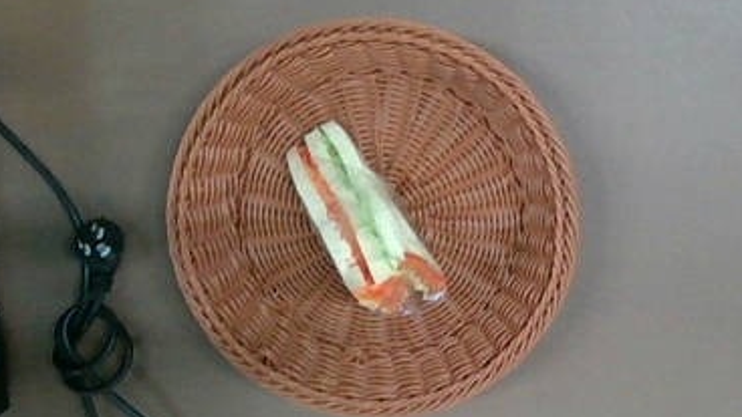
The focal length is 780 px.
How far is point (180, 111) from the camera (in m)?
0.594
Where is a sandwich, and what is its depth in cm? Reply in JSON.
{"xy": [388, 268], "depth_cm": 50.7}
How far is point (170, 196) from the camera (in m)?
0.558
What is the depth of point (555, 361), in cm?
63.0
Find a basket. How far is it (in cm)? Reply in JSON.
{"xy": [464, 144], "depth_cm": 58.3}
